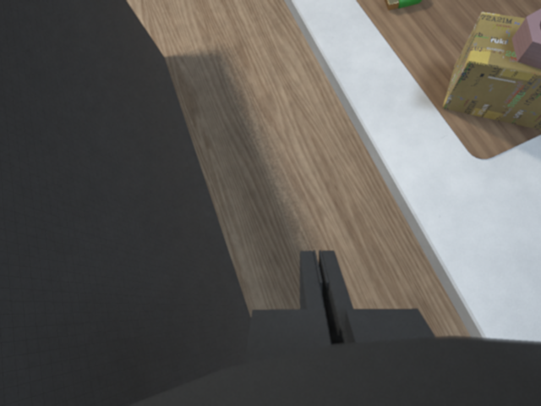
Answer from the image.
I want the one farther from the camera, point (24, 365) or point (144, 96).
point (144, 96)
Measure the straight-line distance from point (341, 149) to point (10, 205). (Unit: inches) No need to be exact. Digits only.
39
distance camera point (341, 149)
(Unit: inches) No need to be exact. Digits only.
46
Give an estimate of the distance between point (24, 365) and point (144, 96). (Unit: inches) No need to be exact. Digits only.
31
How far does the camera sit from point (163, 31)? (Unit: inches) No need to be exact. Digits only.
59
